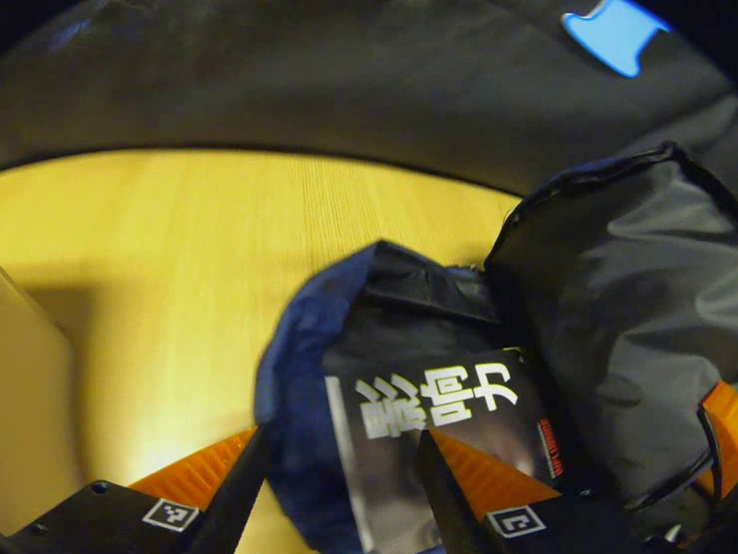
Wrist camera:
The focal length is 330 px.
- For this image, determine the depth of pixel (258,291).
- 17.5cm
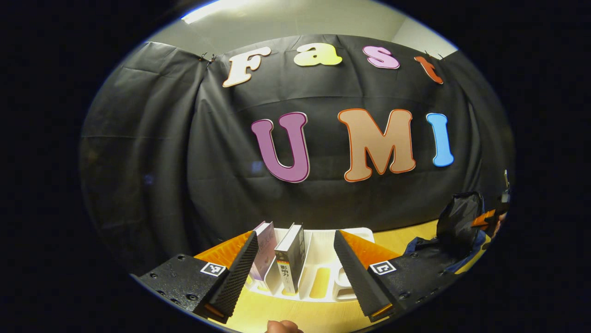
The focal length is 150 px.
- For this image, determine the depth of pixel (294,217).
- 65.7cm
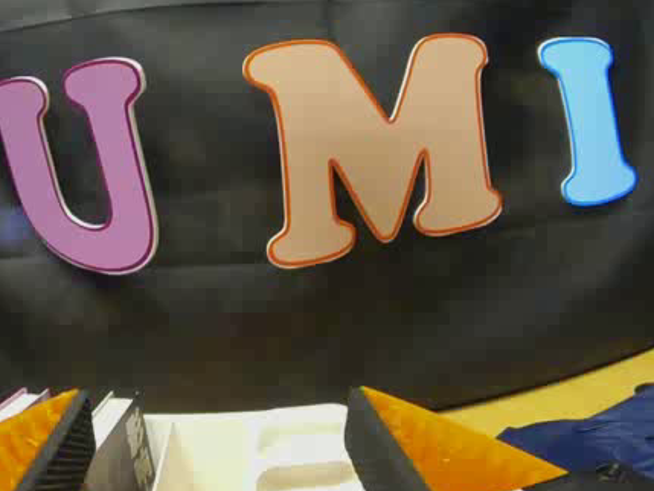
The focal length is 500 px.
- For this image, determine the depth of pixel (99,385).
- 65.5cm
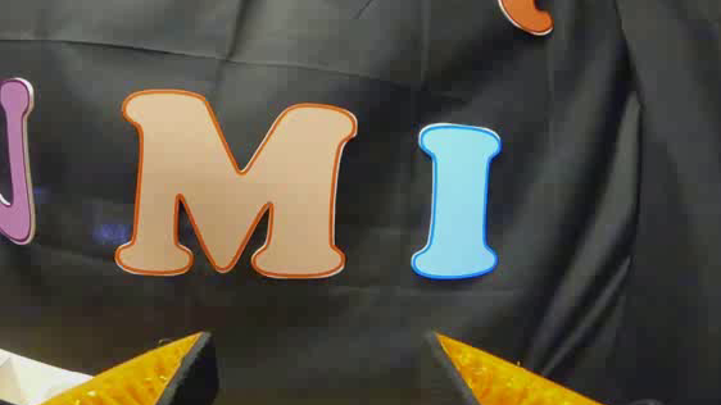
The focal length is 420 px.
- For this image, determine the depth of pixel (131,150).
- 52.1cm
